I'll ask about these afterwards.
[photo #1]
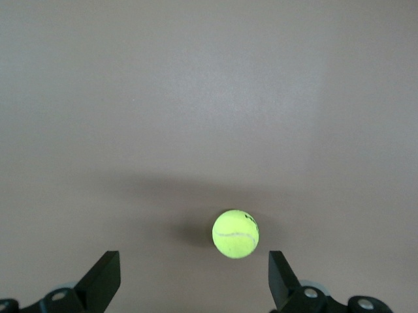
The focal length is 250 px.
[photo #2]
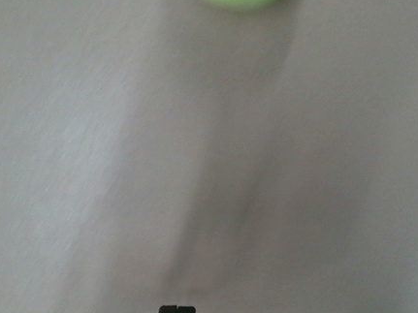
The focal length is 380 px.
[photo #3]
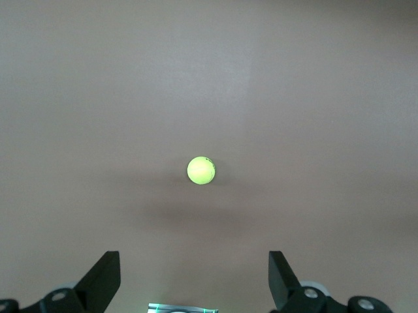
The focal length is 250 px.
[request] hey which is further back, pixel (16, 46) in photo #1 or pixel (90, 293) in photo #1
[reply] Pixel (16, 46) in photo #1
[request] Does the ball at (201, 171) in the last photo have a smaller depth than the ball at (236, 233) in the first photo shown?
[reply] No
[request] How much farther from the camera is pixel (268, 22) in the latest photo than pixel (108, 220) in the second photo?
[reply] 40.1 cm
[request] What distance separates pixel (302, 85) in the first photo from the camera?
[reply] Approximately 36.6 cm
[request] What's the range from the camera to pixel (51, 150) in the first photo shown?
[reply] Approximately 37.8 cm
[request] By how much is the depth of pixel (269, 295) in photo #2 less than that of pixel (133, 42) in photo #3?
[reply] 39.0 cm
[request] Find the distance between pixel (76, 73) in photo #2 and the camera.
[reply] Approximately 17.8 cm
